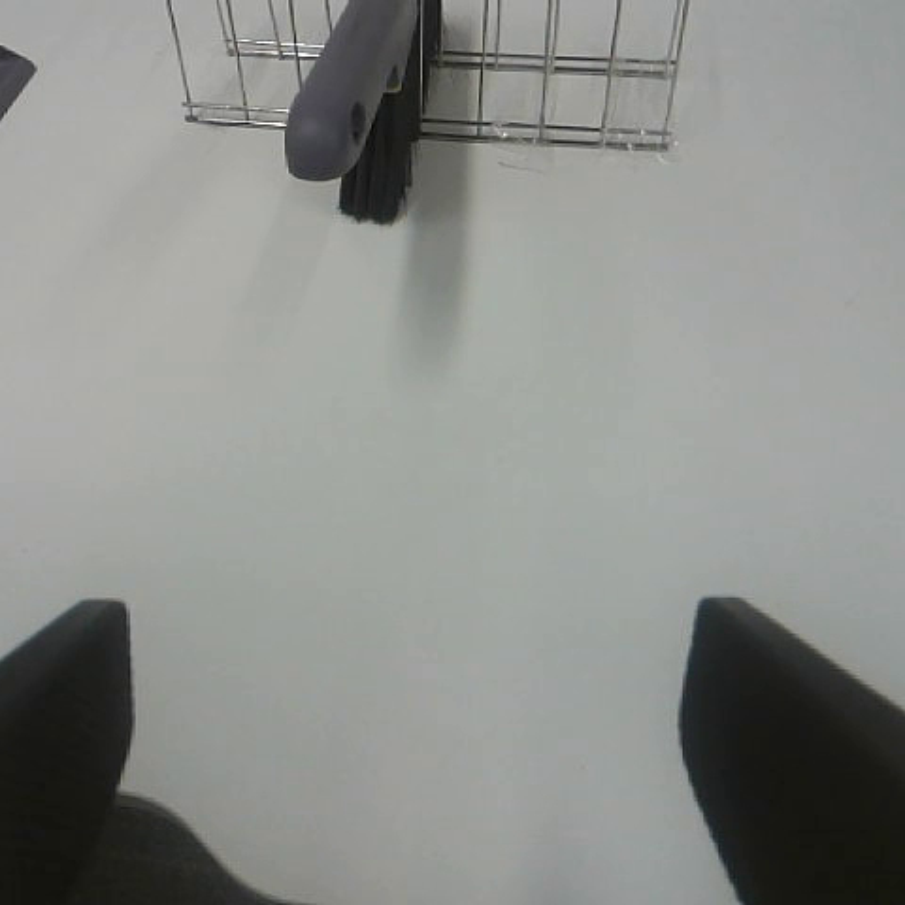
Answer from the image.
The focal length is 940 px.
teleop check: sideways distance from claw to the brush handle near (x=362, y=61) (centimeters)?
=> left 1.2
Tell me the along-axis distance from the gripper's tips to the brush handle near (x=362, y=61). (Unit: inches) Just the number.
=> 12.5
